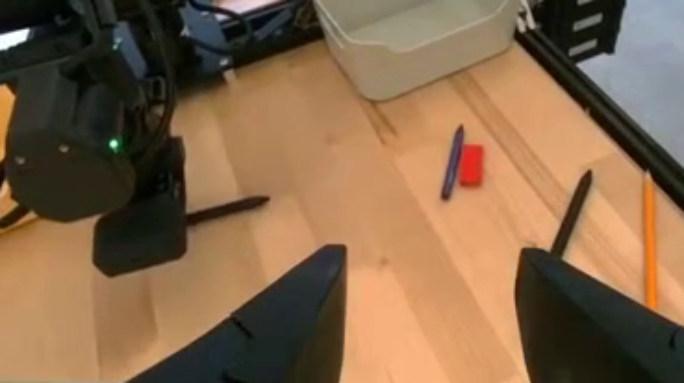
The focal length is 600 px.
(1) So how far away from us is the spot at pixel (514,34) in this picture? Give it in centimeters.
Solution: 65.0 cm
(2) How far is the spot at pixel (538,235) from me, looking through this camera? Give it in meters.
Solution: 0.481 m
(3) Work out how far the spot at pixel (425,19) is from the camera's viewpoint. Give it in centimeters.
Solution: 67.9 cm
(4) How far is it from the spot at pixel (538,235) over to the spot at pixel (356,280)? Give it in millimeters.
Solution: 152 mm
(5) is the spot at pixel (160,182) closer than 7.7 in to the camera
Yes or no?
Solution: no
